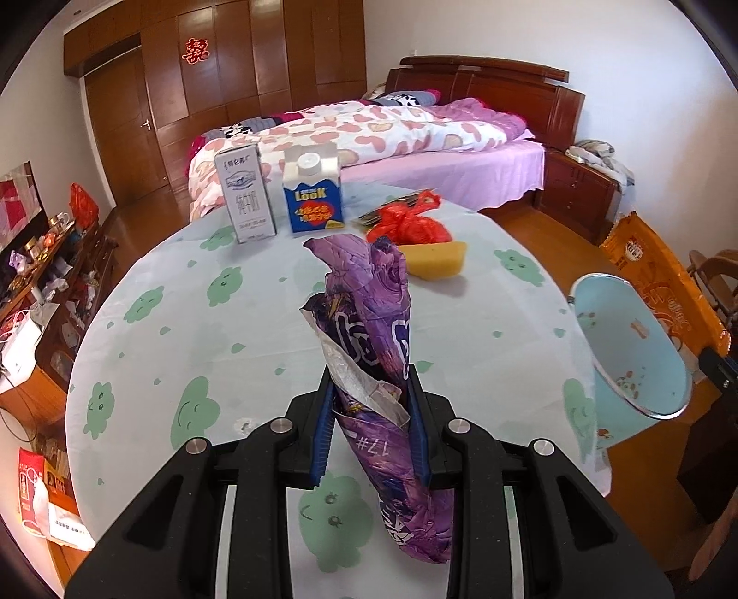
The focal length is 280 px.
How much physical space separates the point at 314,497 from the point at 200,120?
11.323ft

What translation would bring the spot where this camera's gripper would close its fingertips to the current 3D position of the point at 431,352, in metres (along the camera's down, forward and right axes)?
(0.004, 0.090, 0.050)

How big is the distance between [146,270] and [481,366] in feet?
1.454

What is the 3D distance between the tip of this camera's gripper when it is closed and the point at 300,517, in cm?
10.3

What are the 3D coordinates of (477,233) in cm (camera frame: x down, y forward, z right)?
(-8.6, 32.8, 13.4)

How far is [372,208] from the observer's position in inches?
15.48

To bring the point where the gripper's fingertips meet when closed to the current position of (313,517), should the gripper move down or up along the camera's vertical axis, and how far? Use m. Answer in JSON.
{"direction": "down", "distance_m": 0.093}

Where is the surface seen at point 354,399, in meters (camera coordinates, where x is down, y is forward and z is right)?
(0.034, 0.097, -0.005)

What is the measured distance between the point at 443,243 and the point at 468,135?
1205mm

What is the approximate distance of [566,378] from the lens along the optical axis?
0.182 metres

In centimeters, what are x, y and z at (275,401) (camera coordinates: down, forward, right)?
(7.3, 19.6, -7.0)

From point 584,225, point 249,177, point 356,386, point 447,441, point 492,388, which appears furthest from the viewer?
point 584,225

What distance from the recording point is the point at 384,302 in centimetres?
10.1

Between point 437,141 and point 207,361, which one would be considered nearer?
point 207,361

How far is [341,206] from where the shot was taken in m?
0.352

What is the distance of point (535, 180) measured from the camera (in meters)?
1.515

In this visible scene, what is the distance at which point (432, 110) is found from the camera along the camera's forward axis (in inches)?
61.58

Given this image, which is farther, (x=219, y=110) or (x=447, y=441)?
(x=219, y=110)

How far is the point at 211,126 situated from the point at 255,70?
80.8cm

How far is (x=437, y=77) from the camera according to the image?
194.1 centimetres

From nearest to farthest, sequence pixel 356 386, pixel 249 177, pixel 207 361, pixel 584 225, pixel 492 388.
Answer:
1. pixel 356 386
2. pixel 492 388
3. pixel 207 361
4. pixel 249 177
5. pixel 584 225

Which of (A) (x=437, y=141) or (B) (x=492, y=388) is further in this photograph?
(A) (x=437, y=141)

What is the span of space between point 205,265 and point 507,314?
0.353 meters

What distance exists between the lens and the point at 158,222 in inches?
77.44

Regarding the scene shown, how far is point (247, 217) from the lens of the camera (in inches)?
13.25

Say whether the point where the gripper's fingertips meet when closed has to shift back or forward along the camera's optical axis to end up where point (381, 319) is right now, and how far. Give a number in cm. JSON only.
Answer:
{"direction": "back", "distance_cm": 3.1}

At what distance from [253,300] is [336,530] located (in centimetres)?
22.4
